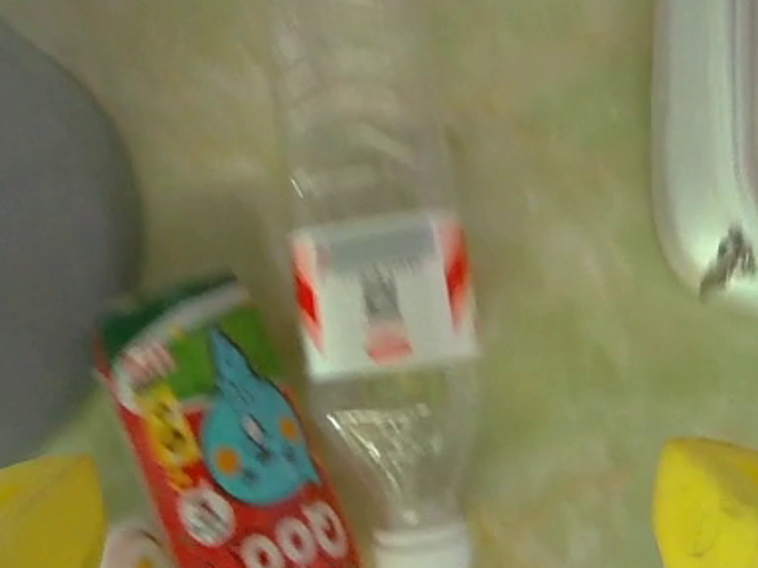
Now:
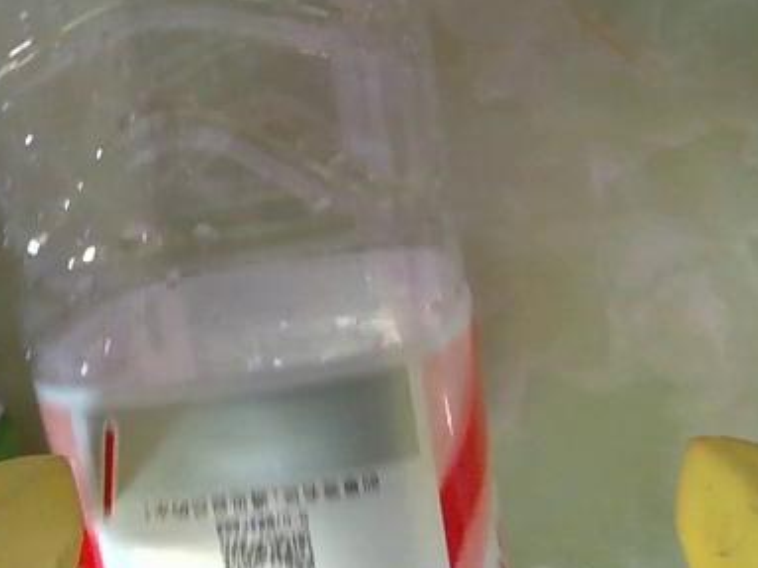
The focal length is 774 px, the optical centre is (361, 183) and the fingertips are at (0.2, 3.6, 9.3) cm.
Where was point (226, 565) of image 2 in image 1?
[364, 295]
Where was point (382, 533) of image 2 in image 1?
[424, 286]
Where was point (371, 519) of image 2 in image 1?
[419, 280]
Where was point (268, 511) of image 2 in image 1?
[379, 273]
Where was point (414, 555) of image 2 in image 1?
[436, 297]
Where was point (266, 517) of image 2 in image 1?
[379, 275]
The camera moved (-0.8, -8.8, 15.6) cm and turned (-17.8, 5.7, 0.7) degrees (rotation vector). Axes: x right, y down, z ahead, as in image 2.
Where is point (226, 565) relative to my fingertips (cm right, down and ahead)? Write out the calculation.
Same point in image 1: (364, 295)
Lens distortion: small
With the camera's turn undone = (364, 295) rotated by (17.8, -5.7, -0.7) degrees = (286, 53)
Disparity in y = 53 − 565 = -512 px
Pixels from centre = 53 − 183 = -130 px
Depth = (focal length × move down − pixels from centre × move ahead) ÷ disparity = (774 × (-8.8) − (-130) × 15.6) ÷ (-512) = (-6811.2 − (-2028)) ÷ (-512) = -4783.2 ÷ (-512) = 9.3 cm
Right of the camera = (x − centre x) × depth ÷ focal length = (226 − 361) × 9.3 ÷ 774 = -1.6 cm
Down from the camera = (y − centre y) × depth ÷ focal length = (565 − 183) × 9.3 ÷ 774 = 4.6 cm
From the fingertips = (right, down, depth) − fingertips = (-1.6, 4.6, 9.3) − (0.2, 3.6, 9.3) = (-1.8, 1.0, 0.0) cm
Between the fingers? yes
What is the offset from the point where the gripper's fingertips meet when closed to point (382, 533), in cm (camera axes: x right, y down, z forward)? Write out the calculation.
Same point in image 1: (424, 286)
Lens distortion: small
With the camera's turn undone = (424, 286) rotated by (17.8, -5.7, -0.7) degrees = (346, 43)
Disparity in y = 43 − 533 = -490 px
Pixels from centre = 43 − 183 = -140 px
Depth = (focal length × move down − pixels from centre × move ahead) ÷ disparity = (774 × (-8.8) − (-140) × 15.6) ÷ (-490) = (-6811.2 − (-2184)) ÷ (-490) = -4627.2 ÷ (-490) = 9.4 cm
Right of the camera = (x − centre x) × depth ÷ focal length = (382 − 361) × 9.4 ÷ 774 = 0.3 cm
Down from the camera = (y − centre y) × depth ÷ focal length = (533 − 183) × 9.4 ÷ 774 = 4.3 cm
From the fingertips = (right, down, depth) − fingertips = (0.3, 4.3, 9.4) − (0.2, 3.6, 9.3) = (0.1, 0.7, 0.1) cm
Between the fingers? yes
